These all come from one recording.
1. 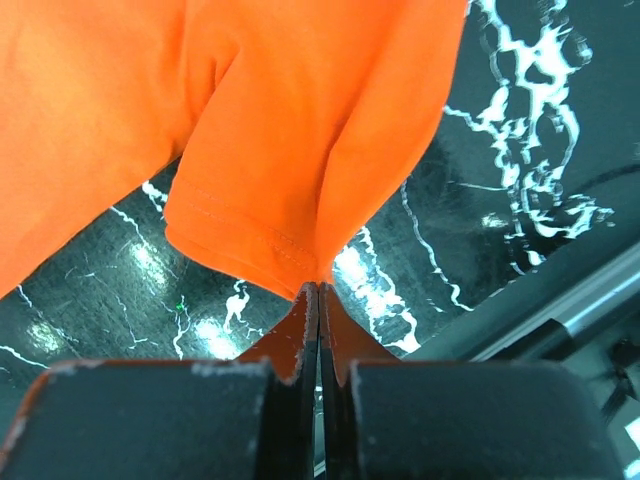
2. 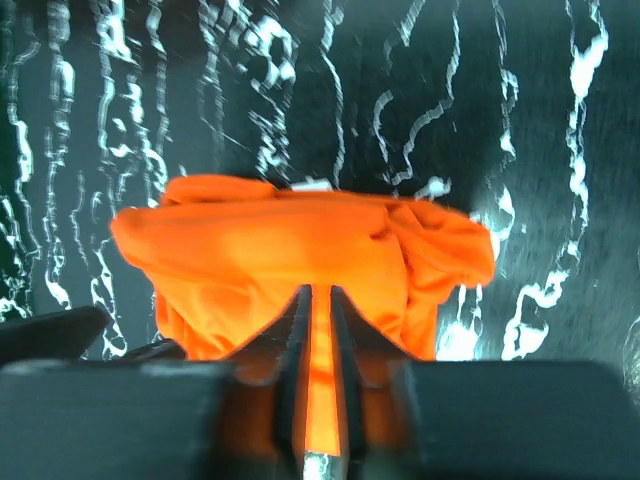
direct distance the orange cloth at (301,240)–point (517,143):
0.14 m
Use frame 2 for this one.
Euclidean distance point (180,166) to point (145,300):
0.12 m
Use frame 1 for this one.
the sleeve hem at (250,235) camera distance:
0.16 m
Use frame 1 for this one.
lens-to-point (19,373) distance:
0.18 m
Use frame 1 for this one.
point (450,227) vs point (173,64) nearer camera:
Point (173,64)
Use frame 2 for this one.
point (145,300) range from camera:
0.33 m
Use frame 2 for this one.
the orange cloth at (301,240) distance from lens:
0.21 m
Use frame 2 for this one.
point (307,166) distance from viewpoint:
0.27 m
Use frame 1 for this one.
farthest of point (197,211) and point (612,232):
Point (612,232)
